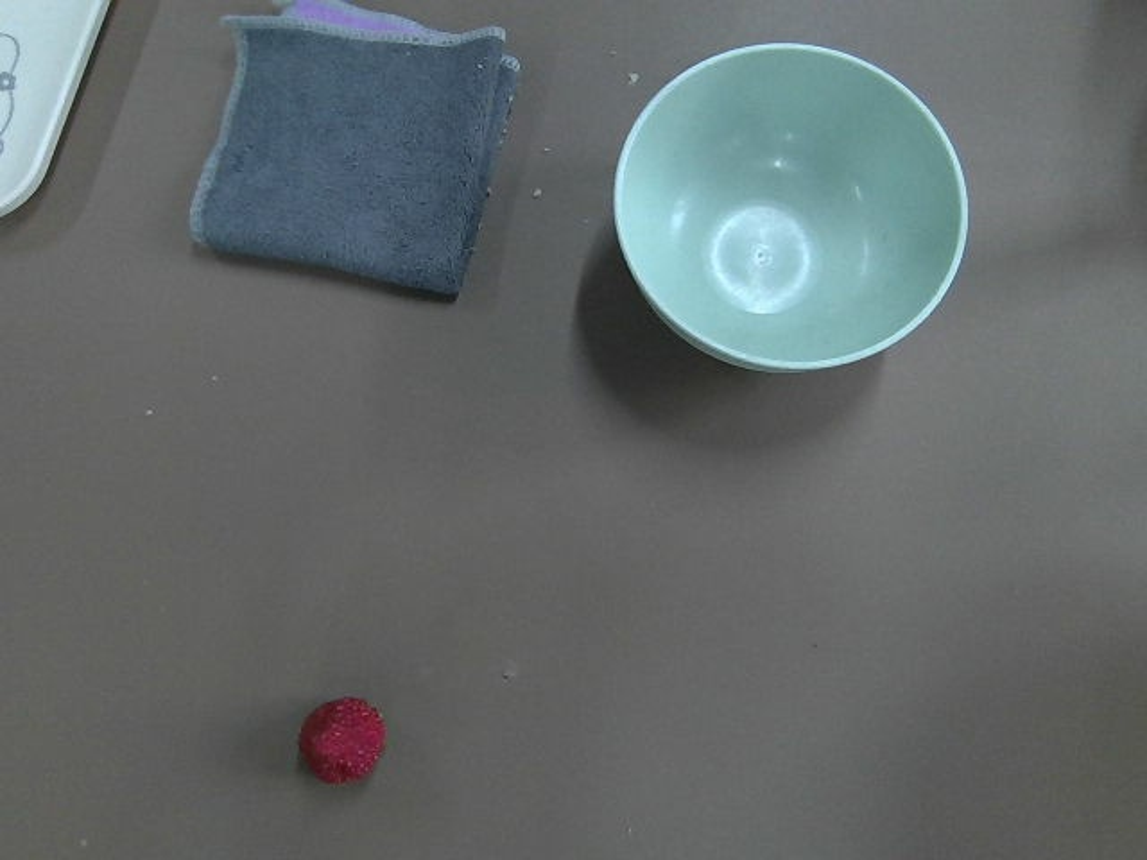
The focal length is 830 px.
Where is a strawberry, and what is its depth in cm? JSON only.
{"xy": [341, 739], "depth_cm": 30.8}
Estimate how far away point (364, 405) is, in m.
0.361
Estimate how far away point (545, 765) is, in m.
0.333
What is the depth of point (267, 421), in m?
0.361
